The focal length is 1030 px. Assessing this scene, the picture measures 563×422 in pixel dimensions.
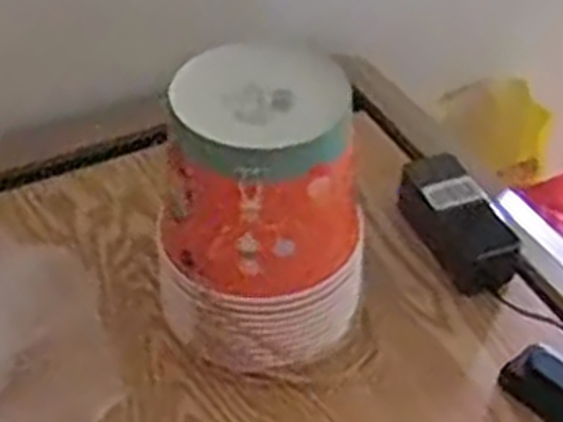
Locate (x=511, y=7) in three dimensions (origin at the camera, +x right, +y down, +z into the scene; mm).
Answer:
(361, -320, 1617)

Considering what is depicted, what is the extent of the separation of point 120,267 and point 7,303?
131 mm

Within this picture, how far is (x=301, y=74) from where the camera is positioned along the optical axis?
29.24 inches

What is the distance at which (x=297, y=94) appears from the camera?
2.397 feet

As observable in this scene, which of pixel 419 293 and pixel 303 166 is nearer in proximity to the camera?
pixel 303 166

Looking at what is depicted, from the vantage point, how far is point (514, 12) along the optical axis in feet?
5.299

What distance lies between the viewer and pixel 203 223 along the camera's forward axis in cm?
73.5

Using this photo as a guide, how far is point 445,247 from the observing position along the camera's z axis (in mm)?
890

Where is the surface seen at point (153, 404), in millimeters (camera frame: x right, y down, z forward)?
(-96, 145, 767)

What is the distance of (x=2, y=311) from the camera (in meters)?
0.783

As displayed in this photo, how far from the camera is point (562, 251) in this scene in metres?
0.928

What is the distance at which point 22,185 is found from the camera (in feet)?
3.154

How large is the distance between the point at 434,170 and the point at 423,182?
0.014m

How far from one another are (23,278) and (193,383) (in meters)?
0.158

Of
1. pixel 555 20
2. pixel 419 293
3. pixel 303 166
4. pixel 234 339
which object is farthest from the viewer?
pixel 555 20

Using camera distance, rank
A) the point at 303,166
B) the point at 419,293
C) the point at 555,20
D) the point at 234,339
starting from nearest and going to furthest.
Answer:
1. the point at 303,166
2. the point at 234,339
3. the point at 419,293
4. the point at 555,20

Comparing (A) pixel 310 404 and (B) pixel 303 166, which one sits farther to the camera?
(A) pixel 310 404

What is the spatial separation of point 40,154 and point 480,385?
0.445m

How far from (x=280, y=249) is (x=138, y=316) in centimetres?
16.8

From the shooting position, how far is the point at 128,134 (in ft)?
3.092

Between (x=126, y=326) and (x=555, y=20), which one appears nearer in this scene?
(x=126, y=326)

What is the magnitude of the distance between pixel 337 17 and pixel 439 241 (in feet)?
2.948

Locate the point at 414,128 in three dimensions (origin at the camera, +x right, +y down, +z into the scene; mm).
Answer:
(145, -90, 1117)
